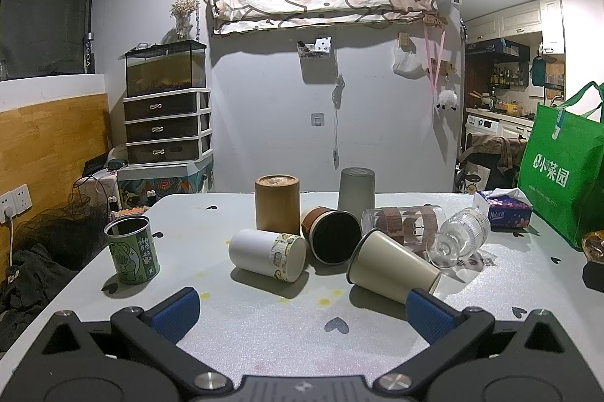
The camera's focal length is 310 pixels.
Input: A robot computes the horizontal offset from the beige cup seen at <381, 266> to the white cup seen at <265, 253> in image pixels, with x increasing rightward. Is that offset negative or positive?
Output: Negative.
Input: Suppose the white cup seen at <265, 253> gets towed away from the beige cup seen at <381, 266>. Which side of the white cup seen at <265, 253> is at the back, left or right?
Output: Right.
